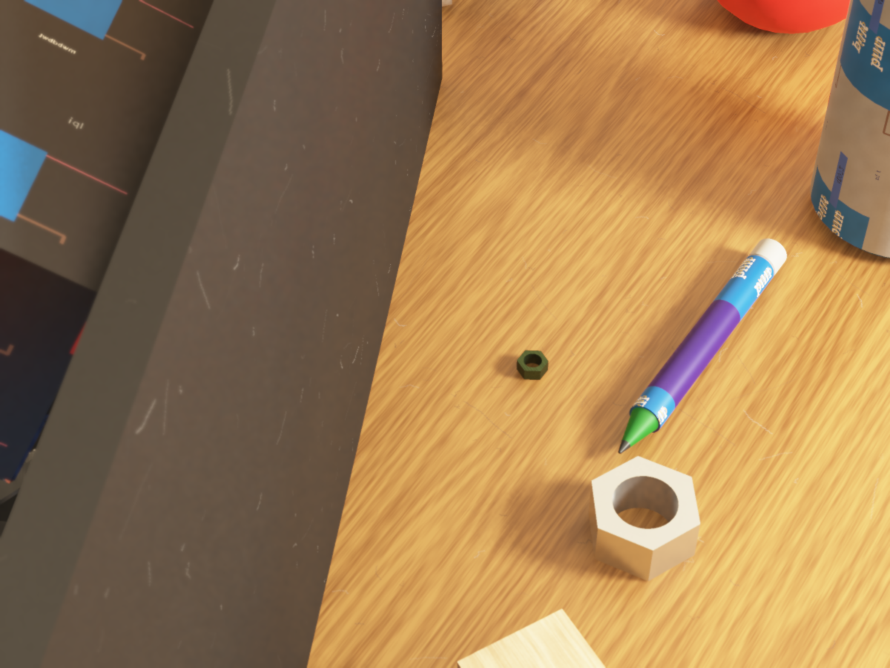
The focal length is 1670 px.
Estimate the distance that separates the nut at (534, 359) and the marker at (702, 342). About 5.9 cm.
distance camera the marker at (702, 342) About 58.1 cm.
Which has more distance from the camera: the nut at (534, 359) or pixel (215, 72)? The nut at (534, 359).
What distance separates pixel (188, 42) from the camera? About 40.8 cm.
the depth at pixel (144, 122)? About 37.3 cm.
